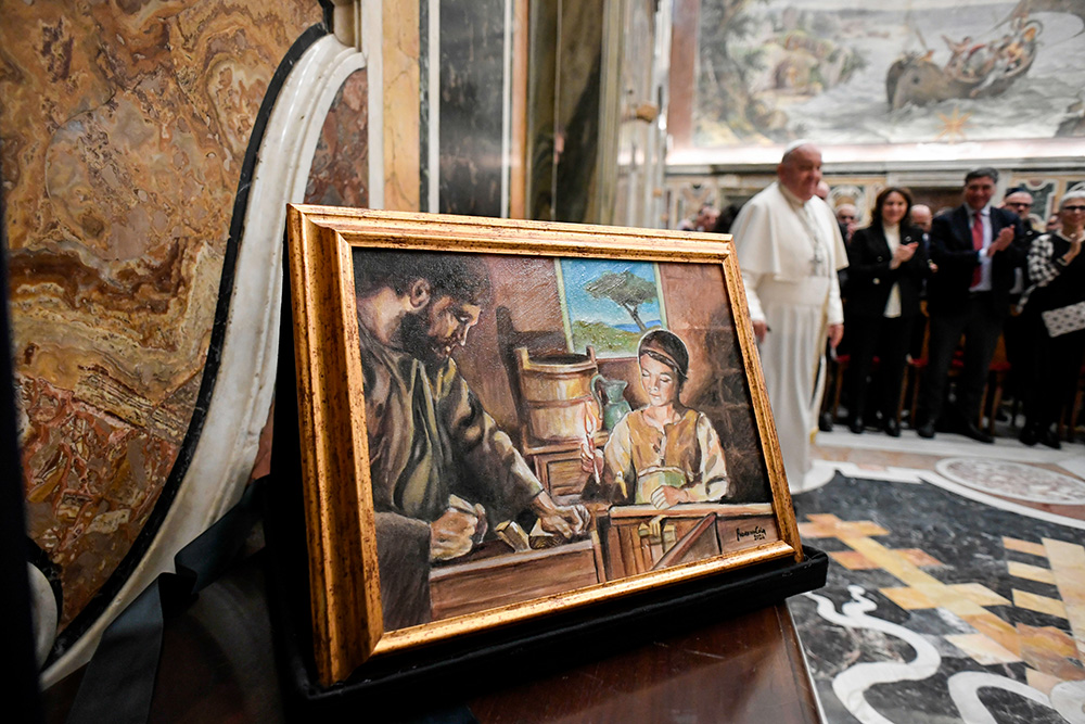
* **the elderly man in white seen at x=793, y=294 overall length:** 151 centimeters
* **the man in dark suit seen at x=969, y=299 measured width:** 53 centimeters
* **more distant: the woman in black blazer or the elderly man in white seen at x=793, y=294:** The woman in black blazer
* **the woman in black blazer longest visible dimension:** 161 centimeters
